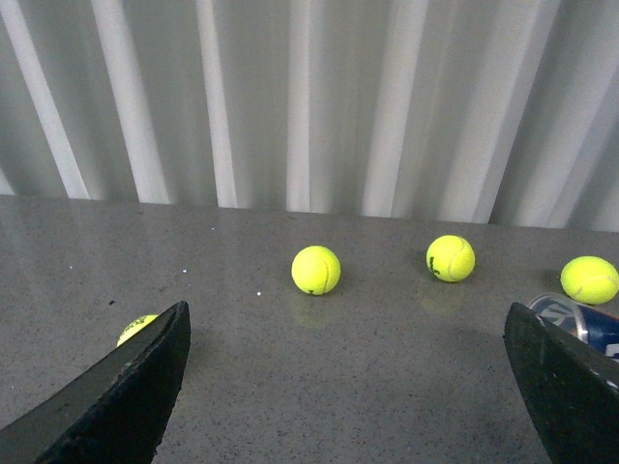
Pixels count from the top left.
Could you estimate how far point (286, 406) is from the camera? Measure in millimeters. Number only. 387
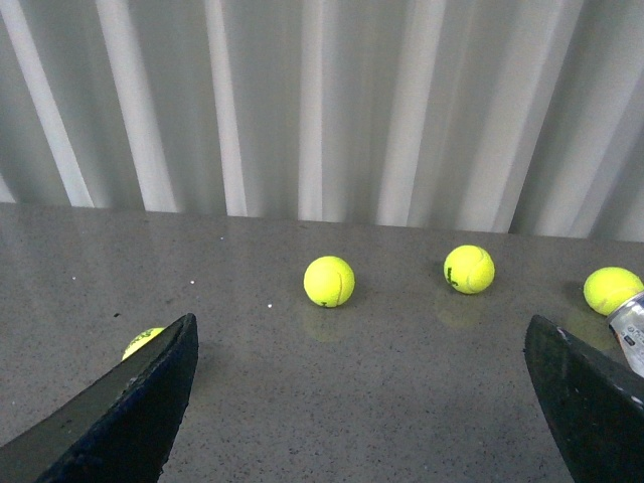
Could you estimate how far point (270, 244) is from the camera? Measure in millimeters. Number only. 677
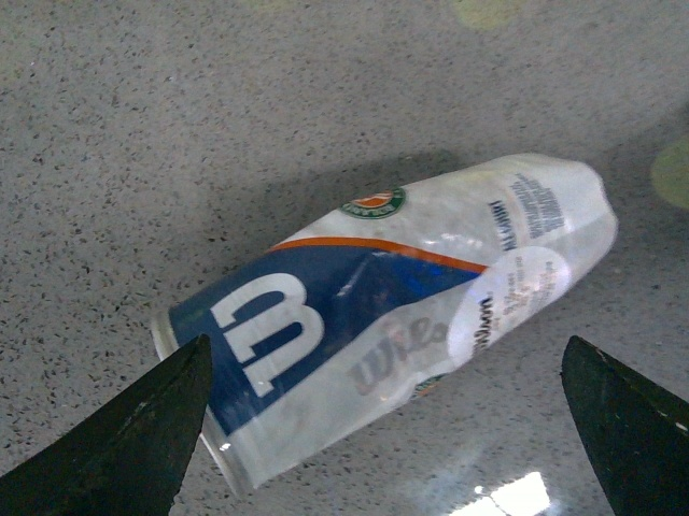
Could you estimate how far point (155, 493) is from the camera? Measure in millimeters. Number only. 77
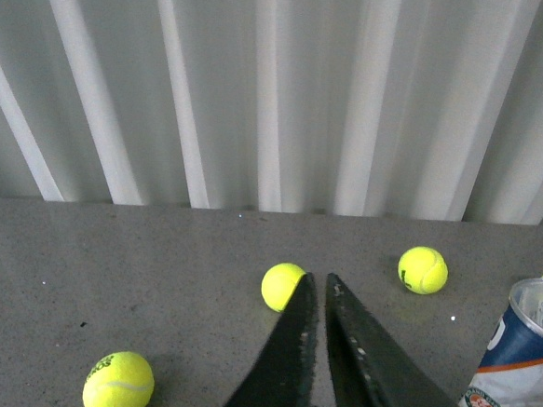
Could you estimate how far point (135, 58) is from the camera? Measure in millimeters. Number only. 599
